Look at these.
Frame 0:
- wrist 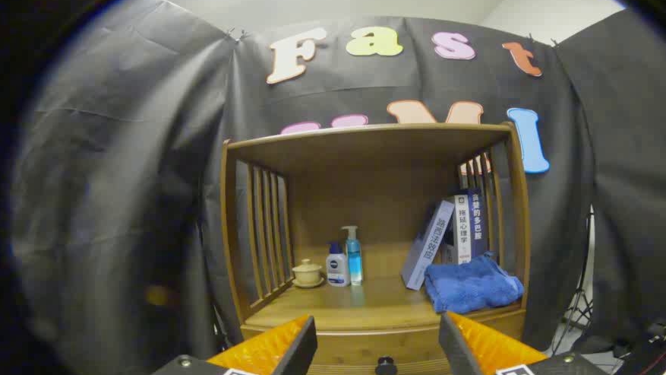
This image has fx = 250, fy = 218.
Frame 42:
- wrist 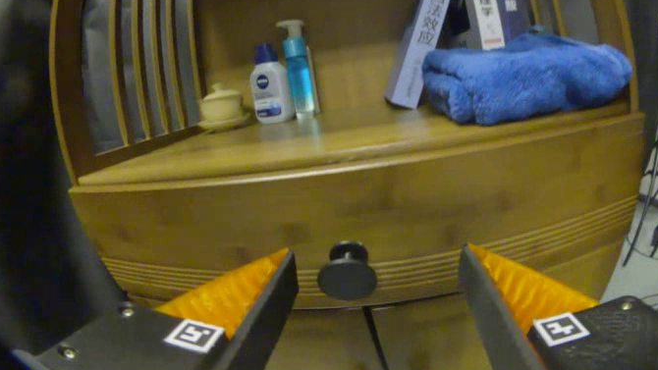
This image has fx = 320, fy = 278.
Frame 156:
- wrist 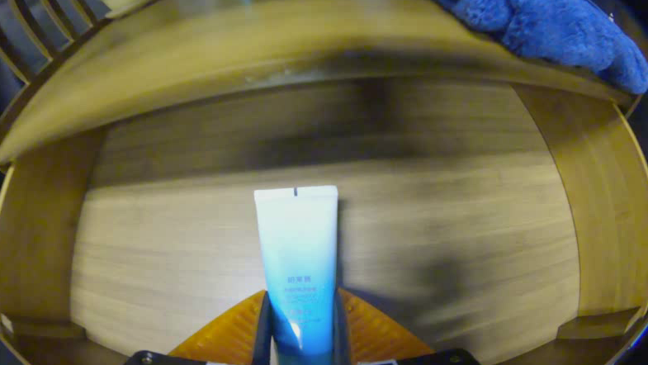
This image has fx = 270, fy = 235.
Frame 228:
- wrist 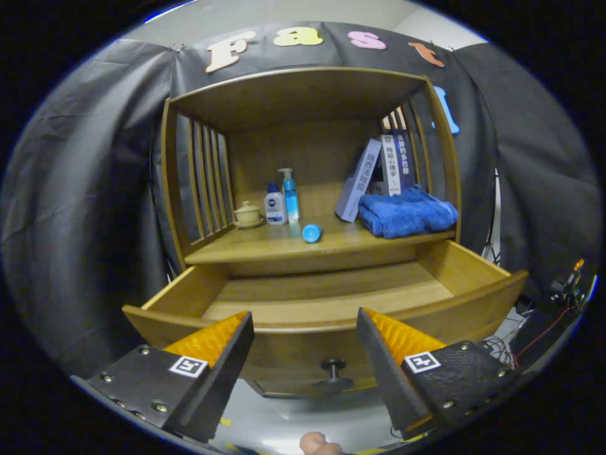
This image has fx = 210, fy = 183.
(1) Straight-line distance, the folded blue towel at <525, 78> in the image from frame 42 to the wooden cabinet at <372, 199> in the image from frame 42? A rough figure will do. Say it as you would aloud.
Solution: fifteen centimetres
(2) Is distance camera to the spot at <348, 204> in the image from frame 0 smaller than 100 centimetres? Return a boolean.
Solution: true
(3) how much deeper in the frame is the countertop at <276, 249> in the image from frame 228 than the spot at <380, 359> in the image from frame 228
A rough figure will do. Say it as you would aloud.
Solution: twenty-seven centimetres
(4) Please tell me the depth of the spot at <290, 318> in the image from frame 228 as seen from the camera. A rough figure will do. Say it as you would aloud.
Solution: thirty centimetres
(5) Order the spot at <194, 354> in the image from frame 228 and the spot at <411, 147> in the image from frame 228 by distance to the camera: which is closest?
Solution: the spot at <194, 354> in the image from frame 228
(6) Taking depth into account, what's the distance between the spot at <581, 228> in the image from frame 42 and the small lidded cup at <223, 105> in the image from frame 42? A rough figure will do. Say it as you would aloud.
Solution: fifty-one centimetres
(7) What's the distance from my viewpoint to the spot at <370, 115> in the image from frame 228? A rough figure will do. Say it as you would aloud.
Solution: fifty-two centimetres
